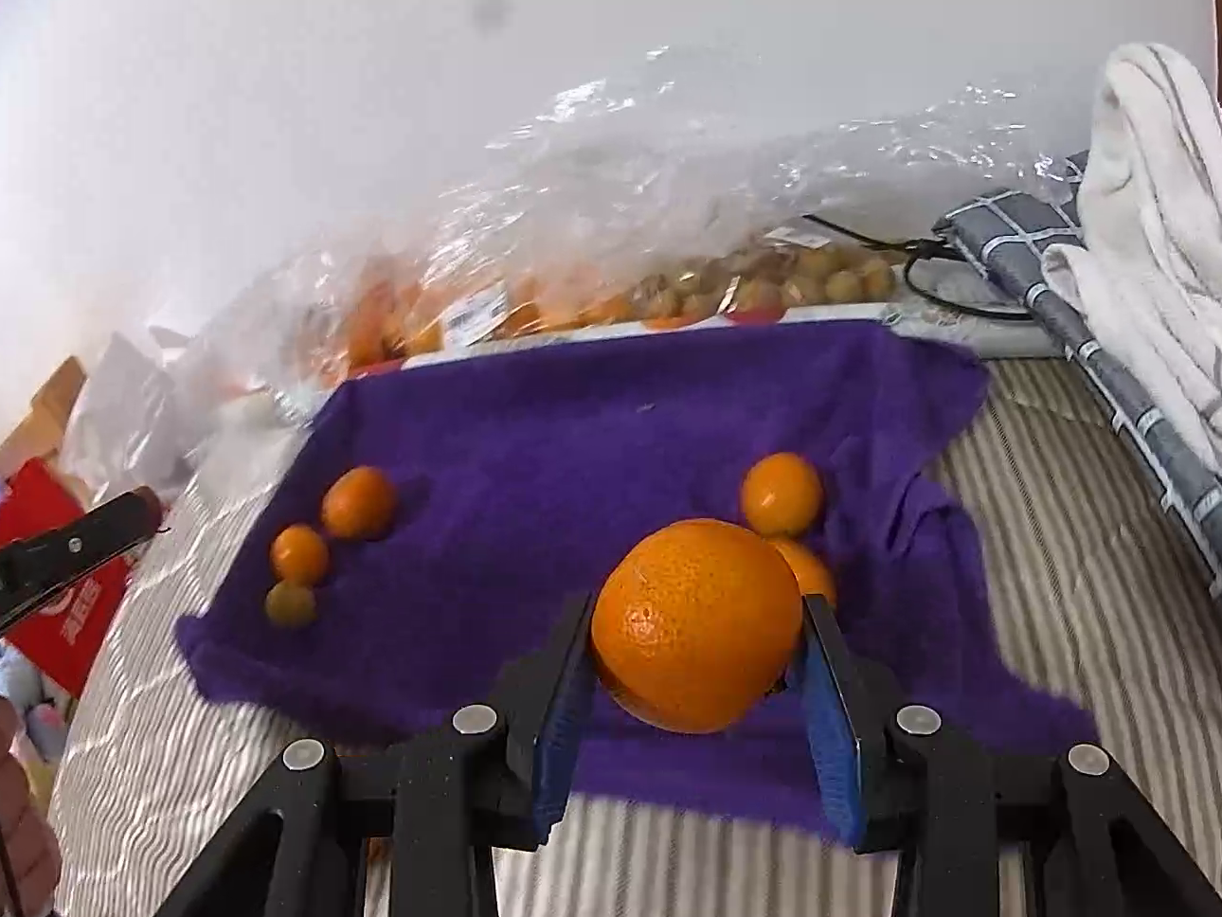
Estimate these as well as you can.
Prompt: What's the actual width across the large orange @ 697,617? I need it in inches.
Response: Maybe 1.4 in.

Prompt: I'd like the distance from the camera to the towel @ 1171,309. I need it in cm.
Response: About 18.0 cm.

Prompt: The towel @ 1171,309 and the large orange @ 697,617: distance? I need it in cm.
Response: About 23.6 cm, straight-line.

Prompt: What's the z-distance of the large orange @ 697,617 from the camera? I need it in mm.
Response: Roughly 96 mm from the viewpoint.

